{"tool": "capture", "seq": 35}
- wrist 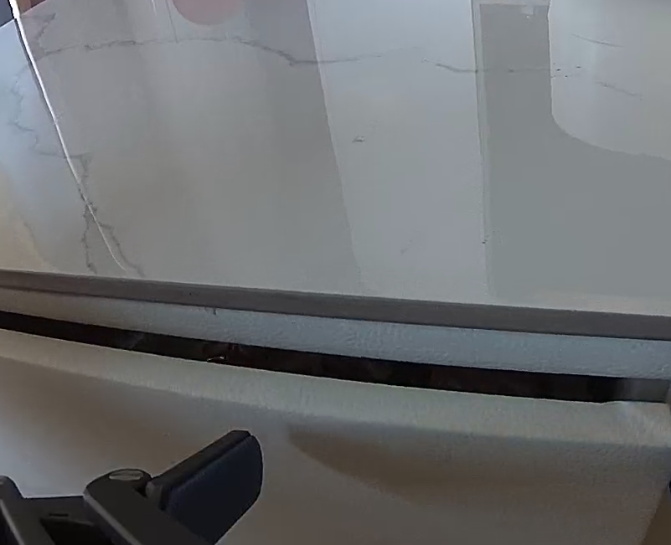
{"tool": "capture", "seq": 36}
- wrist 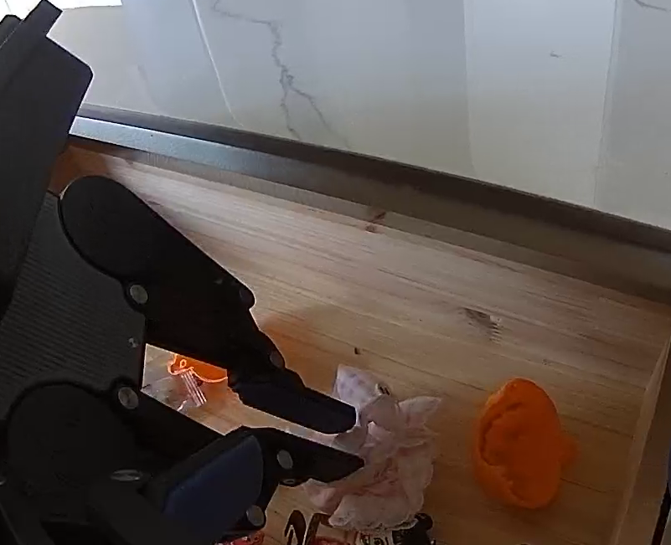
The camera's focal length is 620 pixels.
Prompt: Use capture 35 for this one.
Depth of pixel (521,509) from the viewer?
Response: That's 4.9 in.

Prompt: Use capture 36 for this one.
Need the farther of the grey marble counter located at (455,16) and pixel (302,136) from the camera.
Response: The grey marble counter located at (455,16) sits farther back.

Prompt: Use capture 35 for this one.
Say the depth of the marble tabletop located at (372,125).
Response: Maybe 8.5 in.

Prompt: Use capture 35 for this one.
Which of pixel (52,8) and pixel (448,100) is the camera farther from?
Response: Pixel (52,8).

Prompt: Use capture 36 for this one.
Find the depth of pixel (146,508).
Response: I'd say 3.2 in.

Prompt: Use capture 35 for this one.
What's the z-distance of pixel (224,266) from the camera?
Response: 6.7 in or so.

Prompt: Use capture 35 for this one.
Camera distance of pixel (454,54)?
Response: 10.1 in, roughly.

